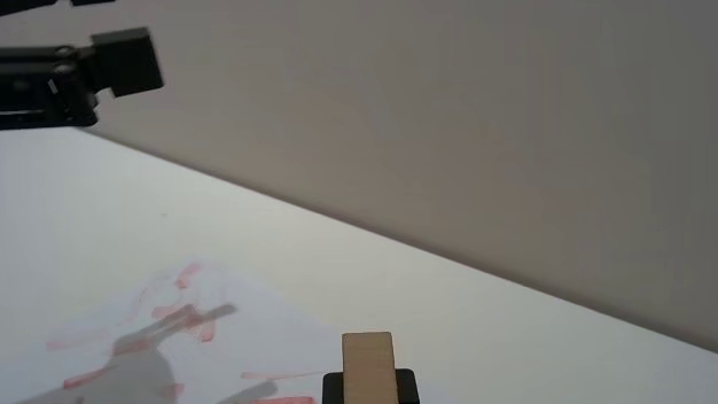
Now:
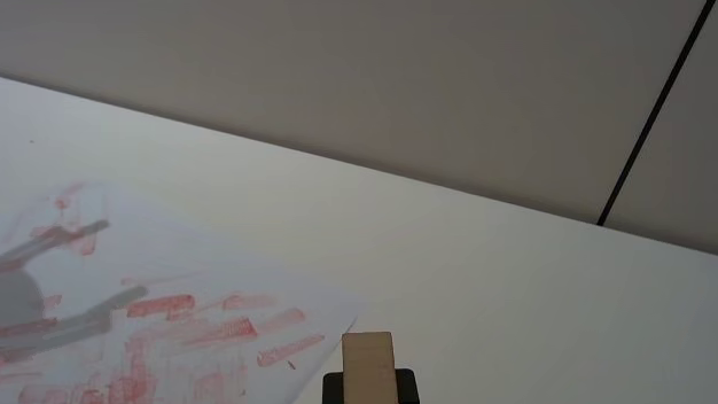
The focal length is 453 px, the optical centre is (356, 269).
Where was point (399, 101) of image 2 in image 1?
[526, 211]
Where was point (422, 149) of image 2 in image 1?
[543, 259]
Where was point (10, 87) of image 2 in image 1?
[137, 162]
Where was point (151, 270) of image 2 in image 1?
[271, 364]
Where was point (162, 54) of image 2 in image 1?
[285, 145]
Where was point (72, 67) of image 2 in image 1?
[196, 148]
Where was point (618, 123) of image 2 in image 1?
out of view
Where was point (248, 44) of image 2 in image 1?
[375, 144]
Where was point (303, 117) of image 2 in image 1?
[419, 215]
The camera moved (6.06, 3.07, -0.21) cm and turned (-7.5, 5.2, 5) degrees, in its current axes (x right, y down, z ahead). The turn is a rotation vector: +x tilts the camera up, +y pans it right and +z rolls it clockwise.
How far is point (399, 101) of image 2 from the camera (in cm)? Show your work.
In image 1: (526, 211)
Lens distortion: small
With the camera's turn undone = (526, 211) rotated by (7.5, -5.2, -5) degrees = (476, 139)
Disparity in x = 476 - 399 = 77 px
Pixels from centre = 476 - 356 = 120 px
Depth = (focal length * move right - pixels from centre * move ahead) / disparity = (453 * 6.06 - 120 * (-0.21)) / 77 = (2745.18 - (-25.2)) / 77 = 2770.38 / 77 = 36.0 cm
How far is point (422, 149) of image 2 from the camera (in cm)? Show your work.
In image 1: (543, 259)
Lens distortion: small
With the camera's turn undone = (543, 259) rotated by (7.5, -5.2, -5) degrees = (495, 186)
Disparity in x = 495 - 422 = 73 px
Pixels from centre = 495 - 356 = 139 px
Depth = (focal length * move right - pixels from centre * move ahead) / disparity = (453 * 6.06 - 139 * (-0.21)) / 73 = (2745.18 - (-29.19)) / 73 = 2774.37 / 73 = 38.0 cm
